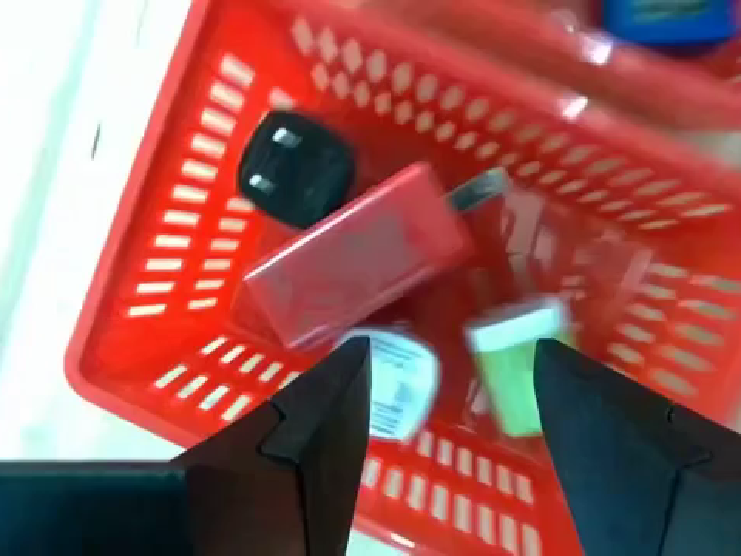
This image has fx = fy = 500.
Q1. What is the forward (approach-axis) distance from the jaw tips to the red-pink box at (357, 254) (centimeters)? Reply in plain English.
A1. Projected onto the approach axis, the distance from the fingertips to the red-pink box comes to 2.0 centimetres.

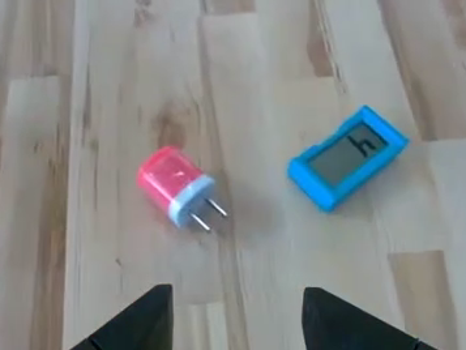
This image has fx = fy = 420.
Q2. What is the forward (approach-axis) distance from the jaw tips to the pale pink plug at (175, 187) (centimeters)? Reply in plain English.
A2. Projected onto the approach axis, the distance from the fingertips to the pale pink plug at (175, 187) comes to 12.3 centimetres.

